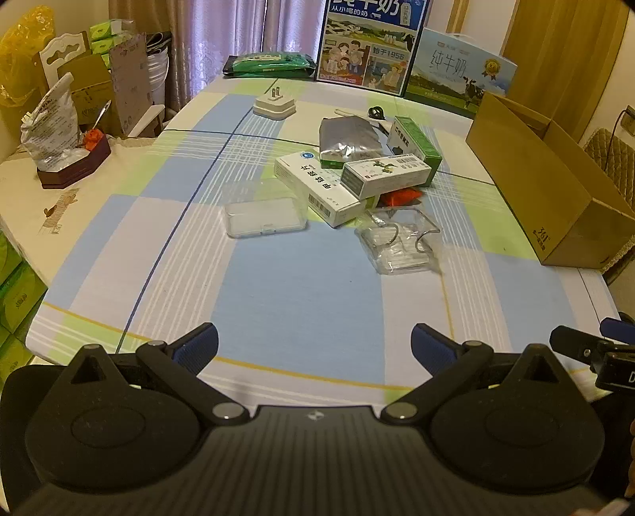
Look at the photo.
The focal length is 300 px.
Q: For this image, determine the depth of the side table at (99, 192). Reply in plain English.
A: Seen from the camera, the side table at (99, 192) lies at a depth of 68.5 cm.
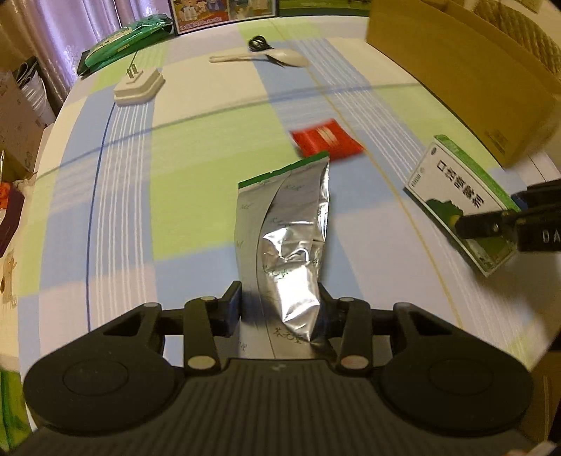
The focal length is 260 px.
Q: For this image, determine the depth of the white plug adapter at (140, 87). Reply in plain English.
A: Seen from the camera, the white plug adapter at (140, 87) lies at a depth of 27.5 cm.
